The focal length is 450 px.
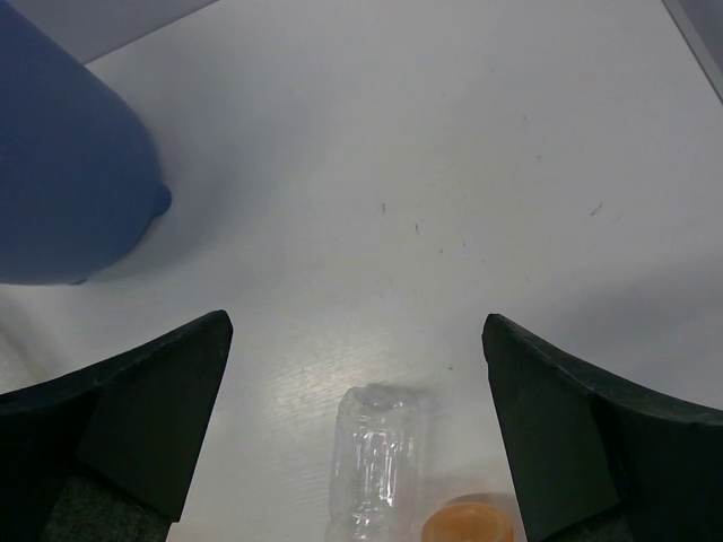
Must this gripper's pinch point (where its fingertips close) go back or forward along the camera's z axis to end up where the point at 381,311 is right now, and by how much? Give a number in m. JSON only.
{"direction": "forward", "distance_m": 0.234}

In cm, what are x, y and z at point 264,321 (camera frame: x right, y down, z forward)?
(-9.7, 4.9, 40.3)

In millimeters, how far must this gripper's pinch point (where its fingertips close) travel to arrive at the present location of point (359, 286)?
242

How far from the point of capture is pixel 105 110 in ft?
1.189

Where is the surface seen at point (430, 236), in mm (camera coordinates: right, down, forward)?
(52, -27, 386)

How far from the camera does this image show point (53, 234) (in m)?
0.337

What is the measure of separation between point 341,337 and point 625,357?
0.745ft

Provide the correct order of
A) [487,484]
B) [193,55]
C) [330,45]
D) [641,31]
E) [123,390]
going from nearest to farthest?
[123,390] → [487,484] → [641,31] → [330,45] → [193,55]

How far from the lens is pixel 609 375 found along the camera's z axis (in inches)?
3.57

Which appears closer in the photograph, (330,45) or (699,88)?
(699,88)

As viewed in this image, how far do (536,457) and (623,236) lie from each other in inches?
12.13

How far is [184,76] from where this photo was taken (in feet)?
1.538

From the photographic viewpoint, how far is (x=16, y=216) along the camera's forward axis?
0.990 feet

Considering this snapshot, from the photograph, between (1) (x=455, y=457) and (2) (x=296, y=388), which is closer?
(1) (x=455, y=457)

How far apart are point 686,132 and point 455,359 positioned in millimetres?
264

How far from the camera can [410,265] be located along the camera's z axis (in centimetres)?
38.5

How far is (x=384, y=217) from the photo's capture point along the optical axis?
39.7 cm

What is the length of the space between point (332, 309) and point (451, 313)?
0.338 feet

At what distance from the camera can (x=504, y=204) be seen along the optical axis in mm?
377

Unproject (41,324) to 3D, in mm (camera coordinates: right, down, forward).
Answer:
(-341, 59, 452)

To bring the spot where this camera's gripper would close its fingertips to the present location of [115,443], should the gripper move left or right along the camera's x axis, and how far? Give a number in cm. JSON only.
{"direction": "left", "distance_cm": 4.4}

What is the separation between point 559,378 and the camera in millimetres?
90

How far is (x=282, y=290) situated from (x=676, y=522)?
36.5 centimetres

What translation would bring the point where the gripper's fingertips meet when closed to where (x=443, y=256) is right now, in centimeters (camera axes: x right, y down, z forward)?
(6.7, -2.8, 23.2)

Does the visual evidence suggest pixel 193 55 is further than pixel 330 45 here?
Yes

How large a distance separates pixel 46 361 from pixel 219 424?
0.202m

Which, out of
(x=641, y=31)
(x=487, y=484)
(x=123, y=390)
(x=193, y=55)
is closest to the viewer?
(x=123, y=390)
